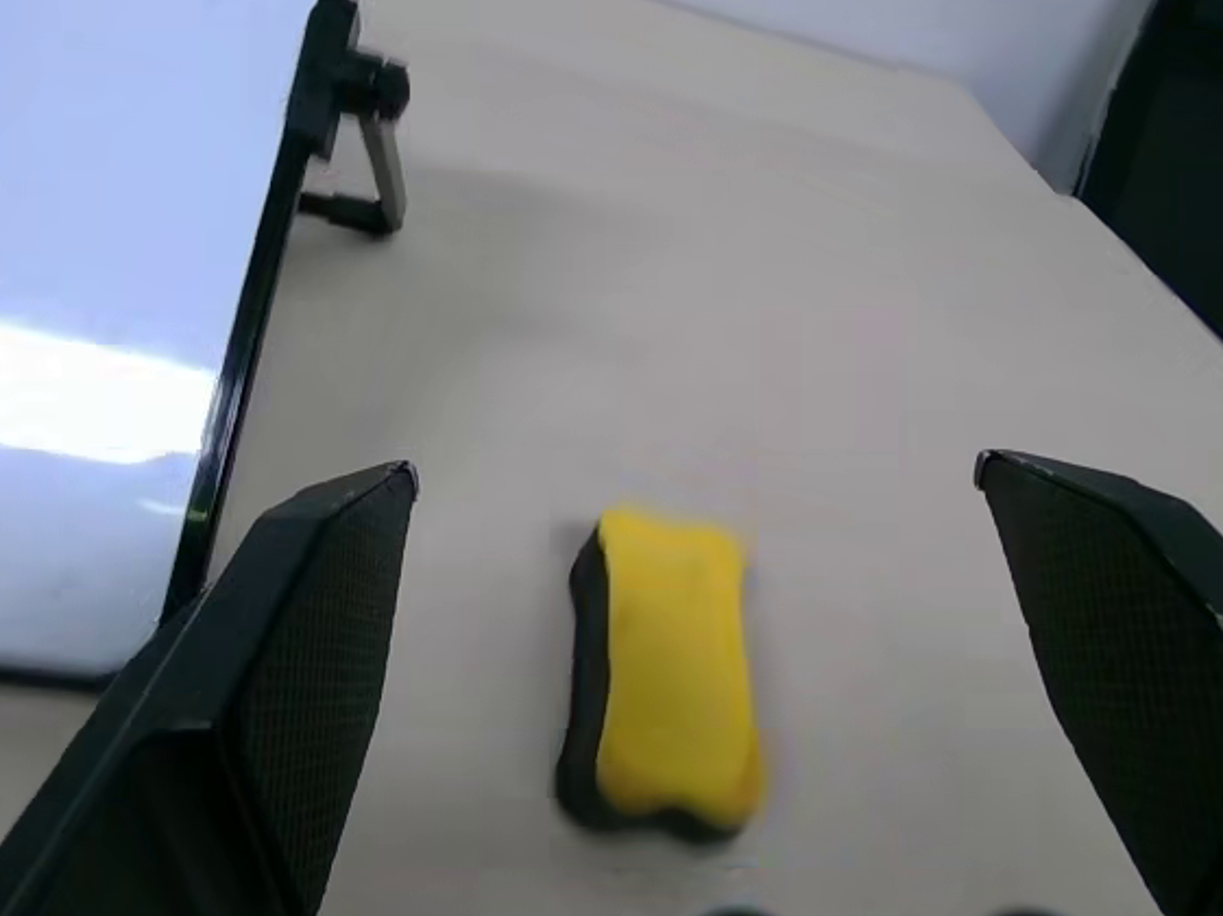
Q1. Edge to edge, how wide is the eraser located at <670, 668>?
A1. Approximately 3.8 centimeters.

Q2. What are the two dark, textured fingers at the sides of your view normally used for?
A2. They are used for gripping and holding objects.

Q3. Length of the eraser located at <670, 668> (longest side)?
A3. Approximately 6.7 centimeters.

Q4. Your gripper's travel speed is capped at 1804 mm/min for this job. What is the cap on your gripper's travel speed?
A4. 1804 mm/min

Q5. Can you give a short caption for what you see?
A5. Yellow and black eraser on a pale table

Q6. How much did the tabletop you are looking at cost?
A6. I can't tell its price from the photo.

